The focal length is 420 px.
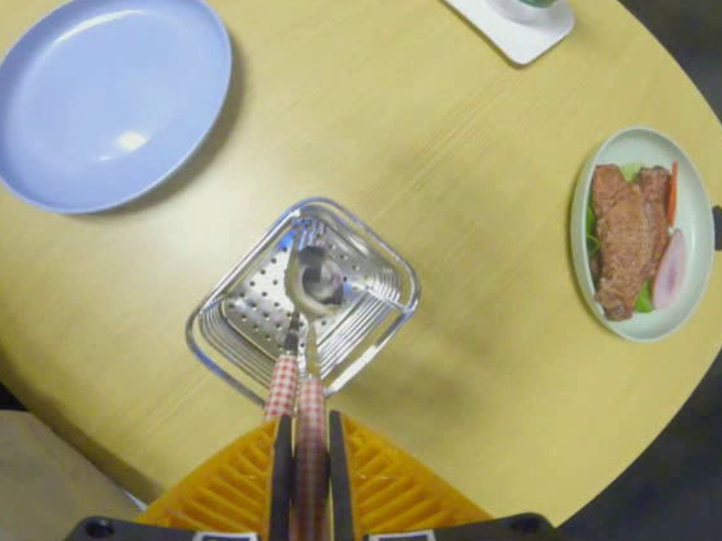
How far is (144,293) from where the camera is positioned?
27.6 cm

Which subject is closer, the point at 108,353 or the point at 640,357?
the point at 108,353

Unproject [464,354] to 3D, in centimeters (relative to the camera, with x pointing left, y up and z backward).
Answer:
(-8.0, -7.4, -31.0)

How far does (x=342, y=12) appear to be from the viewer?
0.893 ft

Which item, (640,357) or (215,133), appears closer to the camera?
(215,133)

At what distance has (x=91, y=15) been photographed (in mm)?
223

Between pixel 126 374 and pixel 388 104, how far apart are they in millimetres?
309

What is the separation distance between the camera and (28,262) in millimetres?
262

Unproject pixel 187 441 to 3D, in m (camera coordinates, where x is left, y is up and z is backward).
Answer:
(0.135, -0.160, -0.290)

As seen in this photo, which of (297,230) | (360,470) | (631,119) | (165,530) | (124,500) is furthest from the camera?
(631,119)

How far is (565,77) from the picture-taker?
30.3 centimetres

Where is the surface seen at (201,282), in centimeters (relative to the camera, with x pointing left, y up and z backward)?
(11.1, -1.0, -28.0)

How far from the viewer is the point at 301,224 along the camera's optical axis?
0.236m

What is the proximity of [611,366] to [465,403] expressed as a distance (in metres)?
0.153

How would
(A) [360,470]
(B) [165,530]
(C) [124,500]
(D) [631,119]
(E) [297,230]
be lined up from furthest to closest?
(D) [631,119] > (C) [124,500] > (E) [297,230] > (A) [360,470] > (B) [165,530]

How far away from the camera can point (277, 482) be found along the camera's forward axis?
9.6 centimetres

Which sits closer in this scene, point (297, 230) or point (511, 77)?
point (297, 230)

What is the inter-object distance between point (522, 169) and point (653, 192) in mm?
129

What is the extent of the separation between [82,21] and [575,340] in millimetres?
516

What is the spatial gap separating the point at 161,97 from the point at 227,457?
0.904ft

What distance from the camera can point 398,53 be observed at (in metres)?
0.282

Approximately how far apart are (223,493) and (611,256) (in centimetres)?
31.0

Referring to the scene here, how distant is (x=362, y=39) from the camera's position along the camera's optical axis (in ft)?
0.908
